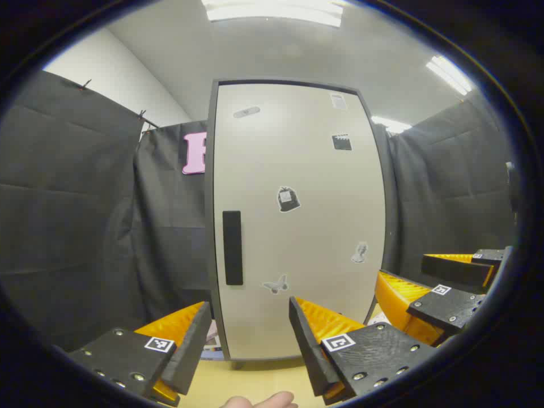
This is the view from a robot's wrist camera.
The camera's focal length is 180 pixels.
Query: Is the camera more than 6 inches away from the dark vertical handle at (233,247)?
Result: yes
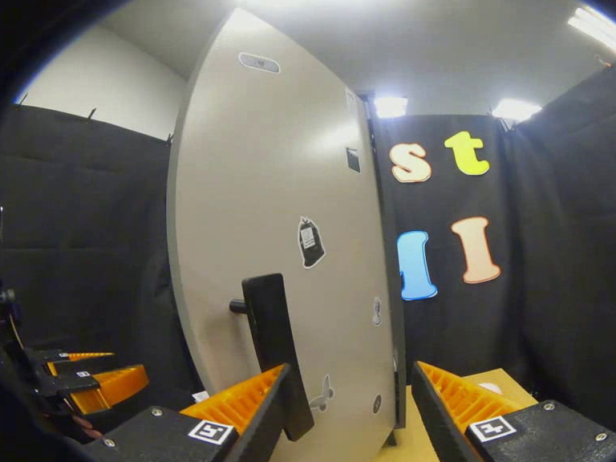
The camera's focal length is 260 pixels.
Query: Is the camera more than 8 inches away from the spot at (267,331)?
Result: no
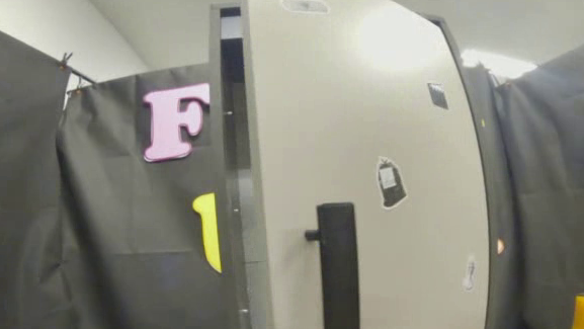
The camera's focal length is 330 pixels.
Query: Is the camera more than 9.4 inches away from the spot at (189,238)?
Result: yes
